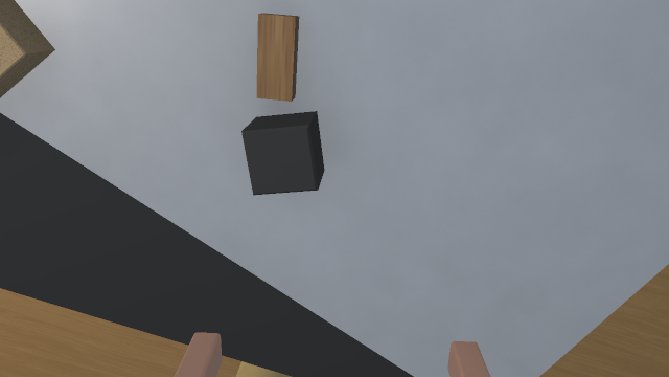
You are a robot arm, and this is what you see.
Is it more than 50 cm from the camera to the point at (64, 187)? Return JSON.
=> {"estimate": false}
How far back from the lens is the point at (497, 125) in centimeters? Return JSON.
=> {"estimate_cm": 31.3}
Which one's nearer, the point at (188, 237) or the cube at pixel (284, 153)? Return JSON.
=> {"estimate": "cube at pixel (284, 153)"}
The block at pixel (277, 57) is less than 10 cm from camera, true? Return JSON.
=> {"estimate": false}
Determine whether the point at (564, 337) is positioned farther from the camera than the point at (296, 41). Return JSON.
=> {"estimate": true}
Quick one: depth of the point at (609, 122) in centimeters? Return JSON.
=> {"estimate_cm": 30.7}
